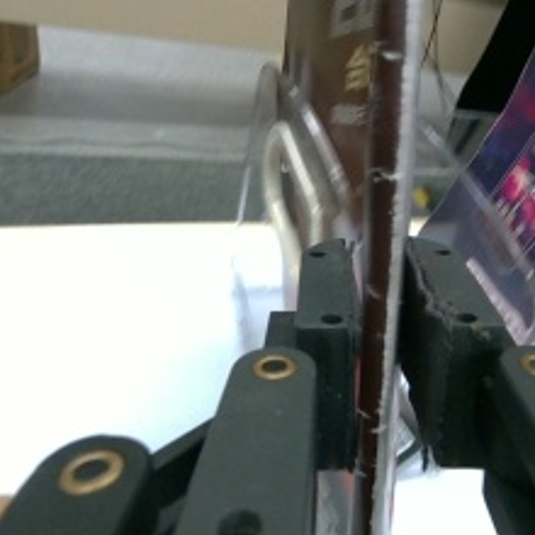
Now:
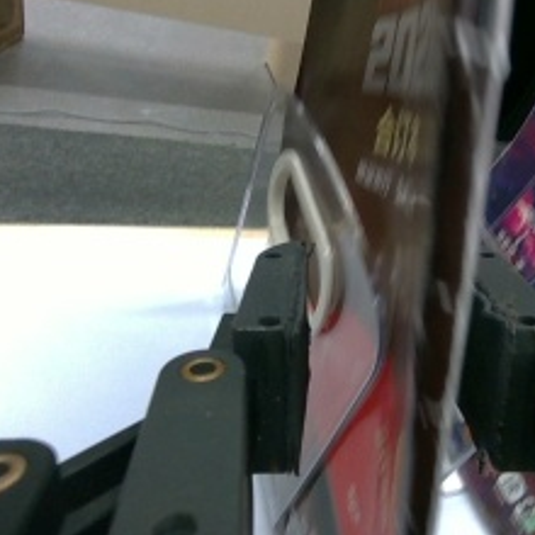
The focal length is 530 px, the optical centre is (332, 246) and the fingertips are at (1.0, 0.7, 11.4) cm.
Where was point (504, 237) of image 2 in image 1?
[502, 204]
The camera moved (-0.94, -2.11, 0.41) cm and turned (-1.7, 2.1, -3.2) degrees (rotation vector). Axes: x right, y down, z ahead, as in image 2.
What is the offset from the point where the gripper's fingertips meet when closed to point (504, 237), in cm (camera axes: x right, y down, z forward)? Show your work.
Same point in image 1: (502, 204)
Lens distortion: small
With the camera's turn undone = (502, 204) rotated by (1.7, -2.1, 3.2) degrees = (484, 198)
Parallax in y = 198 - 237 = -39 px
Pixels from centre = 198 - 246 = -48 px
Depth = (focal length * move down - pixels from centre * move ahead) / parallax = (530 * (-2.11) - (-48) * 0.41) / (-39) = (-1118.3 - (-19.68)) / (-39) = -1098.62 / (-39) = 28.2 cm
Right of the camera = (x - centre x) * depth / focal length = (504 - 332) * 28.2 / 530 = 9.2 cm
Down from the camera = (y - centre y) * depth / focal length = (237 - 246) * 28.2 / 530 = -0.5 cm
Offset = (right, down, depth) - fingertips = (9.2, -0.5, 28.2) - (1.0, 0.7, 11.4) = (8.2, -1.2, 16.8) cm
Would closing now pinch that exact spot? no
